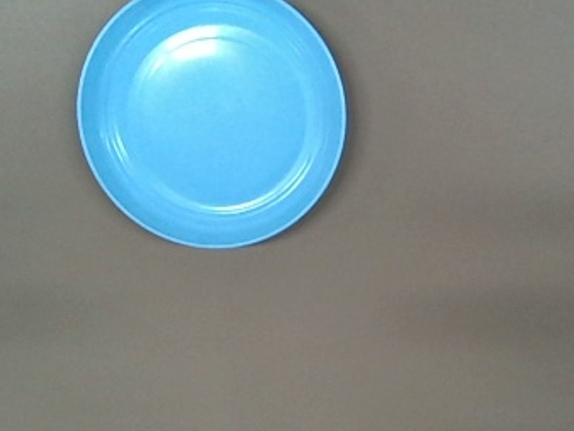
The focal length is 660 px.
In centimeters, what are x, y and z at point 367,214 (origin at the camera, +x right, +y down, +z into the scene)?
(6.5, -0.1, 52.1)

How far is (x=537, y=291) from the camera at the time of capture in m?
0.525

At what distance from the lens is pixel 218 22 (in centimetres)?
48.9

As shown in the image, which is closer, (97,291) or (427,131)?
(427,131)

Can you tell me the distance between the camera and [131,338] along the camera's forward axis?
1.834ft

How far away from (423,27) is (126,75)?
0.225m

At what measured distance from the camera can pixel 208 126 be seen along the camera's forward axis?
50.9 cm

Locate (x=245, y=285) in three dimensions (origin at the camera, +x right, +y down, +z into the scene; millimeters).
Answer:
(-33, 58, 541)

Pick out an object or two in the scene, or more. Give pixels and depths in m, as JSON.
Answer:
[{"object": "flat round matte sky-blue plate", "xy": [214, 112], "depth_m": 0.506}]

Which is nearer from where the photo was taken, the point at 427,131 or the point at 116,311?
the point at 427,131

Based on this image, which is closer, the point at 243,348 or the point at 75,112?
the point at 75,112

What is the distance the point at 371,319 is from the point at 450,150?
0.153 m

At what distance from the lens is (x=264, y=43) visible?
1.610 ft

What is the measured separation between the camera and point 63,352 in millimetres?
566

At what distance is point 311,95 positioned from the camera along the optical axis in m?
0.495

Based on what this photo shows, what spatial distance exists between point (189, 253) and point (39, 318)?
14.1 centimetres

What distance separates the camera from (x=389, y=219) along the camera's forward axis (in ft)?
1.706

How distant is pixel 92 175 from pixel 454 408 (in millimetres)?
356
